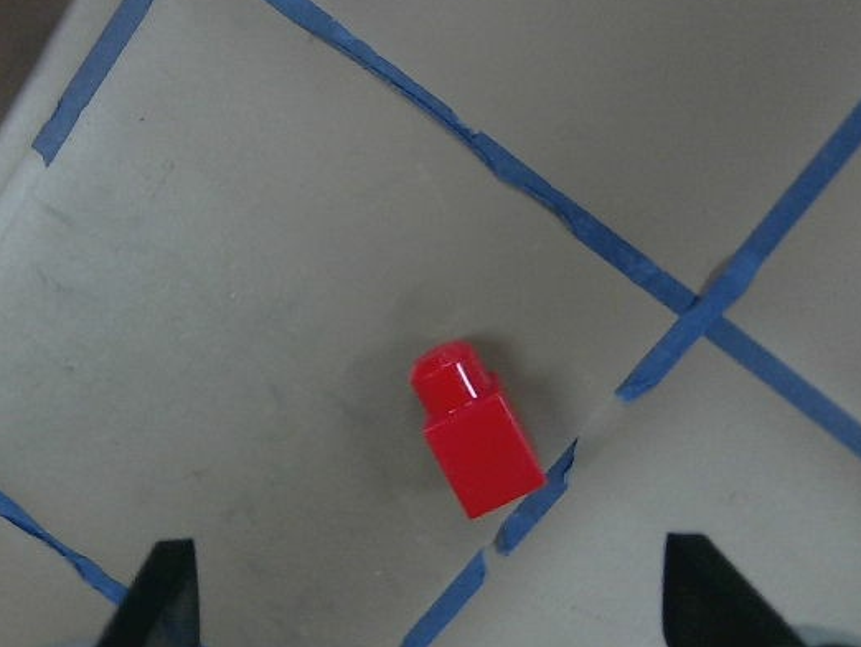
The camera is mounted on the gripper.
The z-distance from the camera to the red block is 10.4 inches.
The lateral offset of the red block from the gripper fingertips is 0.9 inches to the right.
